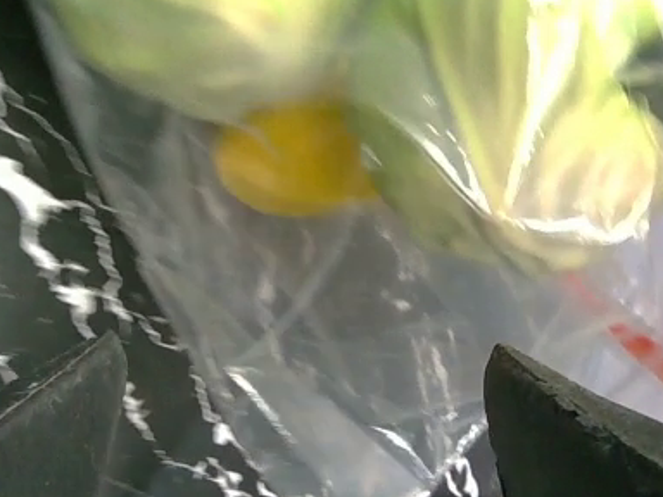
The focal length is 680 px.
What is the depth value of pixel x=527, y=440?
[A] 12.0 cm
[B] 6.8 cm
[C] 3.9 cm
[A]
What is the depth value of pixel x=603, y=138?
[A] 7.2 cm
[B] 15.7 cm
[B]
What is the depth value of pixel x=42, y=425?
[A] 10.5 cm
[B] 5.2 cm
[A]
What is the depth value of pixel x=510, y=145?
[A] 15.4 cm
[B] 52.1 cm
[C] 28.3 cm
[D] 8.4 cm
[A]
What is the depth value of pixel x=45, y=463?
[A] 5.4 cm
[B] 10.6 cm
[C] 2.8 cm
[B]
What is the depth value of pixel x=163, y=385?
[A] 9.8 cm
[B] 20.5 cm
[B]
